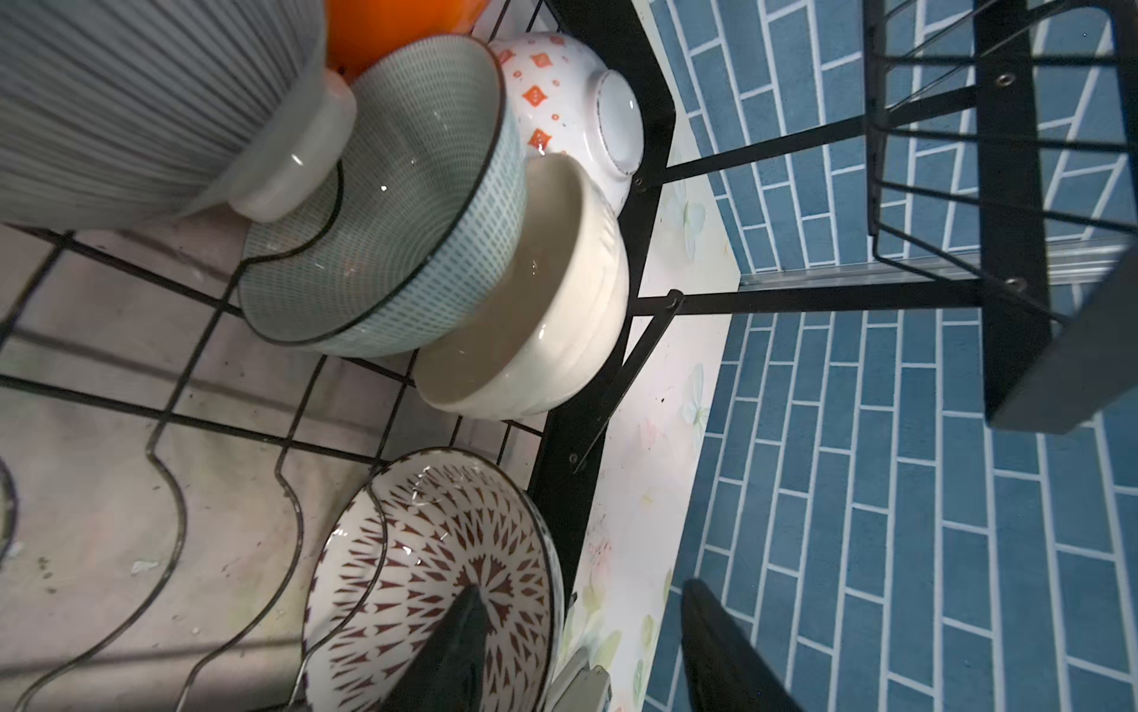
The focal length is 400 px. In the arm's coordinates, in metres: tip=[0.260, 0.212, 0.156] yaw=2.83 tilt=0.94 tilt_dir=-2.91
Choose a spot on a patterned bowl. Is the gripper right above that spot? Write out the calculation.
Patterned bowl: at (460, 527)
Where the gripper would land: (334, 480)
Offset right in the picture ≈ 0.042 m
Offset up in the picture ≈ -0.024 m
Picture right, in the arm's axes = (cos(yaw), sin(yaw)) = (cos(2.83), sin(2.83)) = (-0.952, 0.307)
Picture up, in the arm's axes = (-sin(yaw), cos(yaw)) = (-0.307, -0.952)
Move = offset right * picture right + offset up * picture up = 0.042 * (-0.952, 0.307) + (-0.024) * (-0.307, -0.952) = (-0.033, 0.036) m
Goal = tip + move = (0.260, 0.212) + (-0.033, 0.036) = (0.227, 0.248) m
Distance to move = sqrt((-0.033)^2 + 0.036^2) = 0.049 m
Lined up (within 0.02 m)? 0.049 >= 0.02, so no
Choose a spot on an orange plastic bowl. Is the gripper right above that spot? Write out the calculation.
Orange plastic bowl: at (373, 28)
Where the gripper would land: (334, 480)
Offset right in the picture ≈ -0.004 m
Offset up in the picture ≈ 0.164 m
Picture right, in the arm's axes = (cos(yaw), sin(yaw)) = (cos(2.83), sin(2.83)) = (-0.952, 0.307)
Picture up, in the arm's axes = (-sin(yaw), cos(yaw)) = (-0.307, -0.952)
Move = offset right * picture right + offset up * picture up = -0.004 * (-0.952, 0.307) + 0.164 * (-0.307, -0.952) = (-0.047, -0.157) m
Goal = tip + move = (0.260, 0.212) + (-0.047, -0.157) = (0.213, 0.055) m
Distance to move = sqrt((-0.047)^2 + (-0.157)^2) = 0.164 m
Lined up (within 0.02 m)? 0.164 >= 0.02, so no
